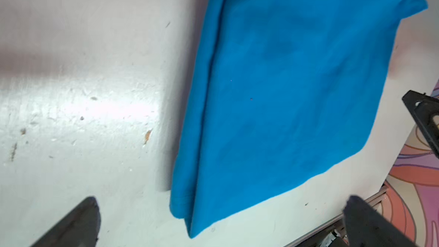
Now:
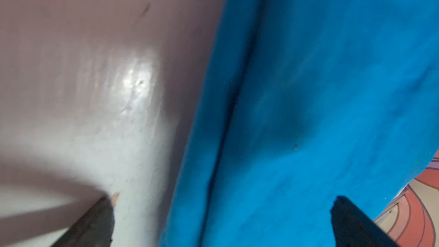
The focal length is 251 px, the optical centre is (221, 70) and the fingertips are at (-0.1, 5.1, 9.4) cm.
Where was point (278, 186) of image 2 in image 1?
[244, 130]
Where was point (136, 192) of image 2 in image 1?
[160, 133]
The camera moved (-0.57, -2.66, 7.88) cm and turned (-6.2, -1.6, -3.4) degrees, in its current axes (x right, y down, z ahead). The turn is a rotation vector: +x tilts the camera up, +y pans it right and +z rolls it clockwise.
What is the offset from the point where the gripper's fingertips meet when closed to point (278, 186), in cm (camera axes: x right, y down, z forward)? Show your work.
In image 1: (244, 130)
Lens distortion: small
Without the rotation = (244, 130) rotated by (6.2, 1.6, 3.4) degrees = (248, 103)
Parallax in y = 103 − 186 = -83 px
Pixels from centre = 103 − 70 = 33 px
Depth = (focal length × move down − pixels from centre × move ahead) / parallax = (251 × (-2.66) − 33 × 7.88) / (-83) = (-667.66 − 260.04) / (-83) = -927.7 / (-83) = 11.2 cm
Right of the camera ≈ 2.5 cm
Down from the camera ≈ 4.9 cm
Offset = (right, down, depth) − fingertips = (2.5, 4.9, 11.2) − (-0.1, 5.1, 9.4) = (2.6, -0.2, 1.8) cm
Is that point where the fingertips would close? no
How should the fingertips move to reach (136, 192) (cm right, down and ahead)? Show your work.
In image 1: (160, 133)
Lens distortion: small
Without the rotation = (160, 133) rotated by (6.2, 1.6, 3.4) degrees = (166, 101)
Parallax in y = 101 − 192 = -91 px
Pixels from centre = 101 − 70 = 31 px
Depth = (focal length × move down − pixels from centre × move ahead) / parallax = (251 × (-2.66) − 31 × 7.88) / (-91) = (-667.66 − 244.28) / (-91) = -911.94 / (-91) = 10.0 cm
Right of the camera ≈ -3.4 cm
Down from the camera ≈ 4.6 cm
Offset = (right, down, depth) − fingertips = (-3.4, 4.6, 10.0) − (-0.1, 5.1, 9.4) = (-3.3, -0.5, 0.6) cm
Is that point where the fingertips would close? maybe
